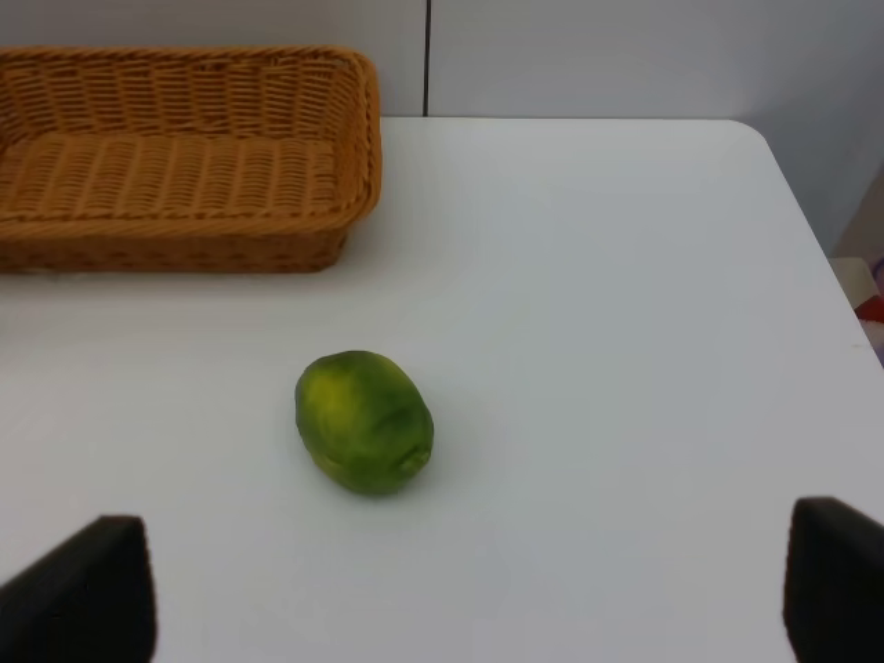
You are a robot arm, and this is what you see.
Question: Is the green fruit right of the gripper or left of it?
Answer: I'd say left.

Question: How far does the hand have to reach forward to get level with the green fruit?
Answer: I'd say 248 mm.

